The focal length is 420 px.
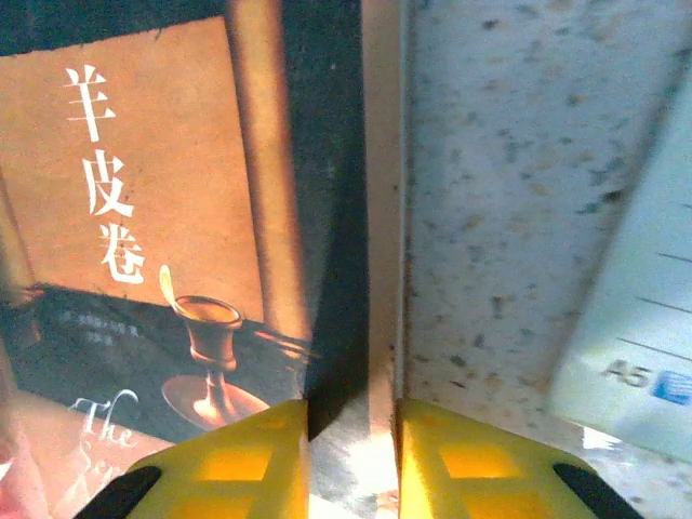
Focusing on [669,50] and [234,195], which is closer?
[669,50]

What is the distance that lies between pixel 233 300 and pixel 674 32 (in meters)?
0.087

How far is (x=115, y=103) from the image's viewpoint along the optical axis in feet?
0.279

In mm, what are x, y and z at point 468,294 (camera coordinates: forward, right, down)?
(85, 24, 6)

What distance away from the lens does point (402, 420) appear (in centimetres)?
7.9

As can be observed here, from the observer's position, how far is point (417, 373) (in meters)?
0.095

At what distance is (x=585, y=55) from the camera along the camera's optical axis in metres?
0.065

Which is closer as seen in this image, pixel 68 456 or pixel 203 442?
pixel 203 442

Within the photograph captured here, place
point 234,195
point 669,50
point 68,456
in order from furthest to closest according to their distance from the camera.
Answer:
point 68,456 → point 234,195 → point 669,50

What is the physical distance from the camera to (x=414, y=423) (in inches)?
3.02

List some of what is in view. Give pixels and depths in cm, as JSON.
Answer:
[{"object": "book", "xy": [142, 216], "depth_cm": 9.2}, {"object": "pale notebook", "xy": [638, 358], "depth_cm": 7.5}]

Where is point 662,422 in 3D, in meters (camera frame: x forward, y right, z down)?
(0.077, 0.058, 0.029)

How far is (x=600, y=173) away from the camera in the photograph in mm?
69

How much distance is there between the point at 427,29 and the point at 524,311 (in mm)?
54

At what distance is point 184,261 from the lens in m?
0.091

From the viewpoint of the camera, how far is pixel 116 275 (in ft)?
0.328

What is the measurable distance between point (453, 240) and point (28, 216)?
0.103 meters
